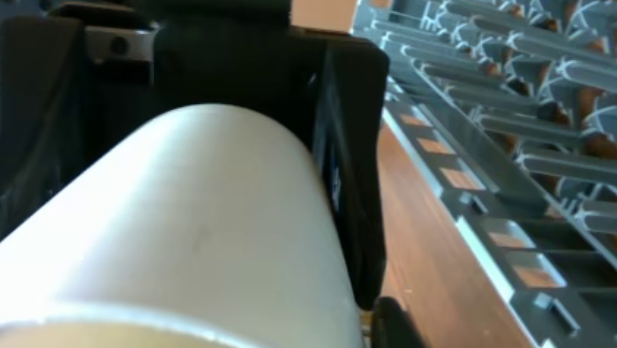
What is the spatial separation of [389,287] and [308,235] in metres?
0.547

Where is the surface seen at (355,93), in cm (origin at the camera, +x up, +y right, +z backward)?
(2.2, 1.3, -12.8)

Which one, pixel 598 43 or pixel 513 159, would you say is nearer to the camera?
pixel 598 43

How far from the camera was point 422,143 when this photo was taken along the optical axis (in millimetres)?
380

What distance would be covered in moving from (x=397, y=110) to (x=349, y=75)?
1.048ft

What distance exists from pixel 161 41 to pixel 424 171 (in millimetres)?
237

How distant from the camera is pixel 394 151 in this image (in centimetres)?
65.1

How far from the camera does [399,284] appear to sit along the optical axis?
0.583 m

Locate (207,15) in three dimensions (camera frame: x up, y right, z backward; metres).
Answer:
(0.048, -0.030, -0.146)

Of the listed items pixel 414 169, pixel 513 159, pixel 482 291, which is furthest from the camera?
pixel 414 169

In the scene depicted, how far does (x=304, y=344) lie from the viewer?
0.212 feet

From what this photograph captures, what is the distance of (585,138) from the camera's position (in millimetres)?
306

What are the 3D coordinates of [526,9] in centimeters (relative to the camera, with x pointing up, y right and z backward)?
(13.9, 18.5, -37.7)

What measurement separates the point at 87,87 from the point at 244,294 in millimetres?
105

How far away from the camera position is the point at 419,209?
0.558m

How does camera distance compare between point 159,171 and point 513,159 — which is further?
point 513,159

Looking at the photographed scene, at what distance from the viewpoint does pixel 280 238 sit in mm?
82

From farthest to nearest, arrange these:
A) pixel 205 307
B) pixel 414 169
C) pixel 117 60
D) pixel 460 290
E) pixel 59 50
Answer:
pixel 414 169 → pixel 460 290 → pixel 117 60 → pixel 59 50 → pixel 205 307

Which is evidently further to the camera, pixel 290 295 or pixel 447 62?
pixel 447 62

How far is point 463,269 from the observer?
0.452 metres

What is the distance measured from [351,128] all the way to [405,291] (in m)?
0.480

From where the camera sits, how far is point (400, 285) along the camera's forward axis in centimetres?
57.7
